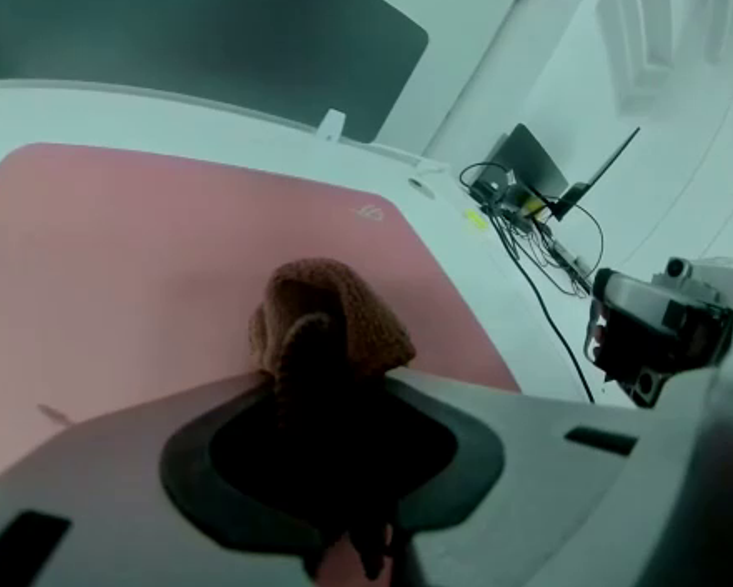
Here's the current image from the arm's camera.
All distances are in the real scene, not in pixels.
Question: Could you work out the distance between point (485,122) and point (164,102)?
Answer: 868 millimetres.

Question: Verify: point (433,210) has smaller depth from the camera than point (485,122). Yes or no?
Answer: Yes.

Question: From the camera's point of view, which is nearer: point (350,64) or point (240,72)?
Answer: Point (240,72).

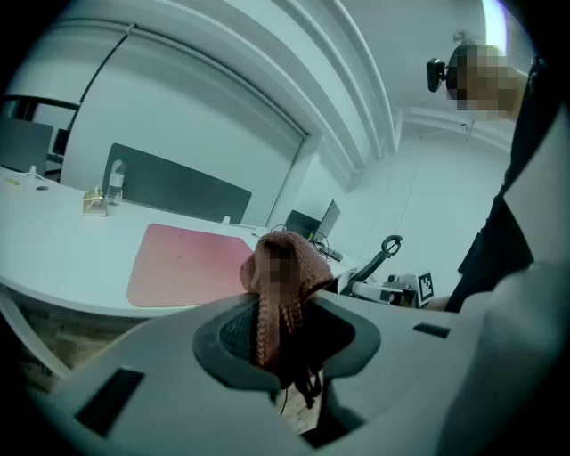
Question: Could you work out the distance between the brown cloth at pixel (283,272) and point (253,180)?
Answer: 1135 millimetres.

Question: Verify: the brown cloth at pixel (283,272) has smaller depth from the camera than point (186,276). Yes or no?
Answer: Yes.

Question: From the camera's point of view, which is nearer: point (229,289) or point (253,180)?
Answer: Point (229,289).

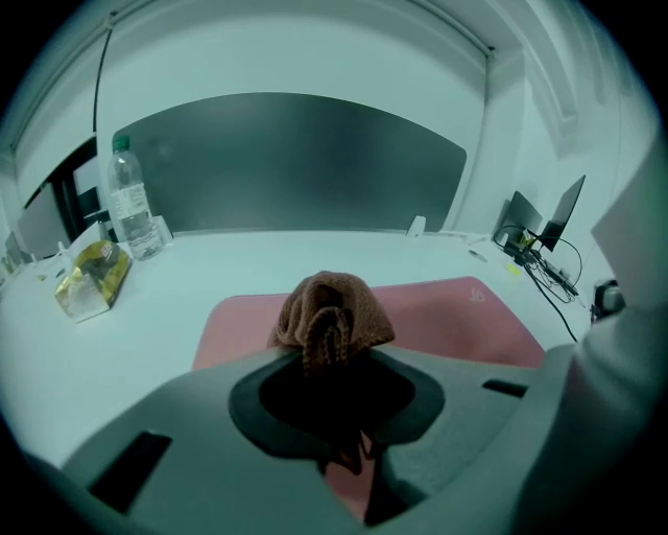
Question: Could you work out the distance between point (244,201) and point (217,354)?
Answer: 250 millimetres.

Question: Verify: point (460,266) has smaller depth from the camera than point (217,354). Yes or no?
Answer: No.

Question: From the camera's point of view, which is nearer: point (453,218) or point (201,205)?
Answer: Point (201,205).

